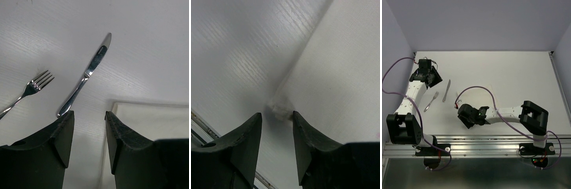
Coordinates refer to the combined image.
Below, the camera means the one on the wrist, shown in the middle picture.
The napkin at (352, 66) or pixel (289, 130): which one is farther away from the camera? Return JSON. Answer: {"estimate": "pixel (289, 130)"}
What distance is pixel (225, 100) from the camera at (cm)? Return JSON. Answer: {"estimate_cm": 15.8}
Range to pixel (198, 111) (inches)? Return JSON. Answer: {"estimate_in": 6.4}
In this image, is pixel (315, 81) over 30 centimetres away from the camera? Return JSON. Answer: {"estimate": false}
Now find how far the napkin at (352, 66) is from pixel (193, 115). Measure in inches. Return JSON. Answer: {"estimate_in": 6.6}
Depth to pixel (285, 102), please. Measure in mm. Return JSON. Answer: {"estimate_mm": 156}
